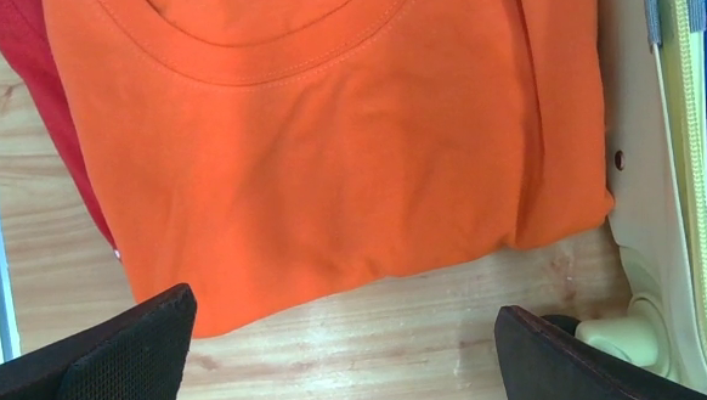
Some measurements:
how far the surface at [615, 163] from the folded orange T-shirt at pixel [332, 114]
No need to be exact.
roughly 0.14 meters

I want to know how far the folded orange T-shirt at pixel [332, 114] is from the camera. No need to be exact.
roughly 0.27 meters

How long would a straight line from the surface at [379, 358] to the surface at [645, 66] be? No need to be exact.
roughly 0.19 meters

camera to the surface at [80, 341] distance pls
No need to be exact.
roughly 0.10 meters

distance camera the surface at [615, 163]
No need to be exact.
roughly 0.24 meters

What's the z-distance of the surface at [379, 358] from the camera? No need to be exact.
roughly 0.30 meters

